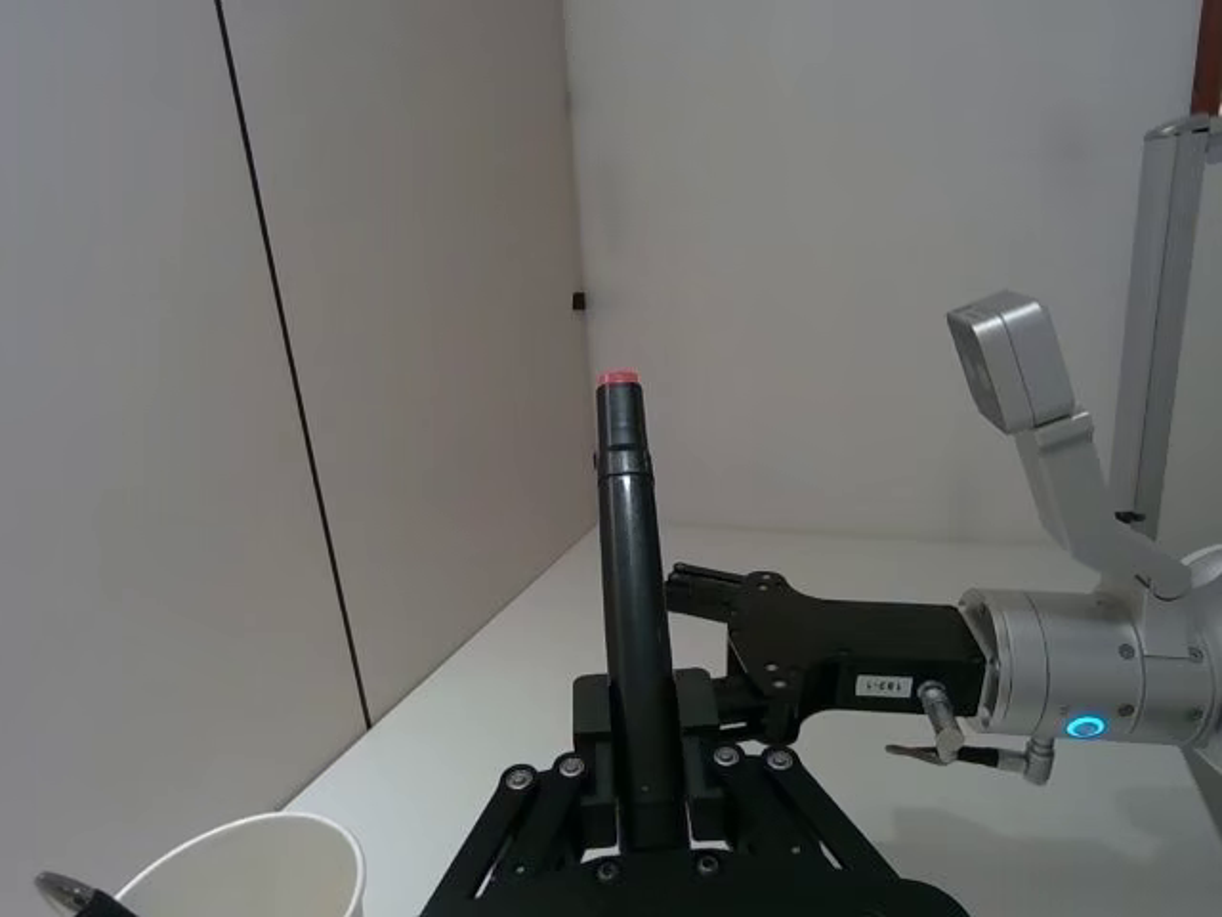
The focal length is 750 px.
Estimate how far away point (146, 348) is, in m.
0.376
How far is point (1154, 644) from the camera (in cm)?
27.5
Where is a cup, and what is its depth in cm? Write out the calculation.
Position in the image: (281, 864)
Opposite edges: (151, 864), (363, 864)
Size in the image = 363 - 151 = 212 px
Real size ≈ 7.8 cm
Distance from the camera = focal length · real size / size in the image = 750 · 7.8 / 212 = 27.6 cm
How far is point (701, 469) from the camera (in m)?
0.820
